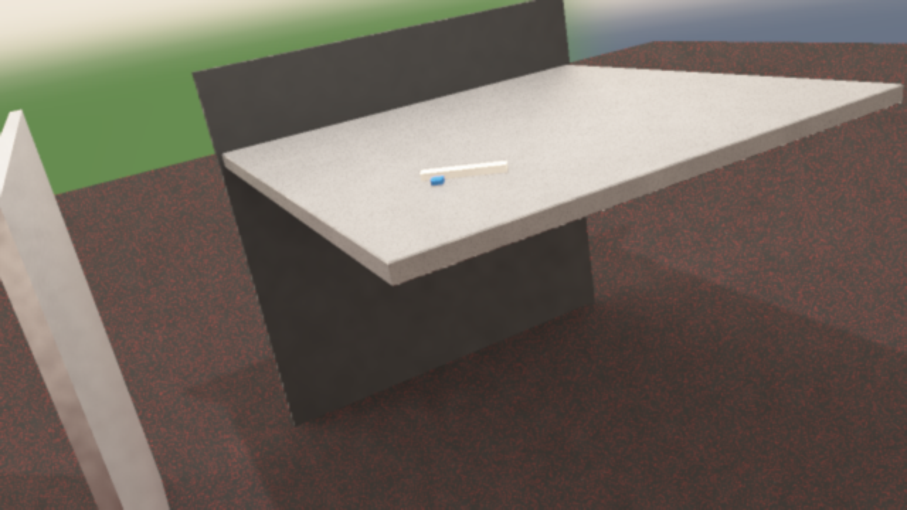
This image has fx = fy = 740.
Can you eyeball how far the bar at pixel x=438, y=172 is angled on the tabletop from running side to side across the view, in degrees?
11
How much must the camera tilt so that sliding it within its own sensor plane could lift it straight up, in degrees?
21
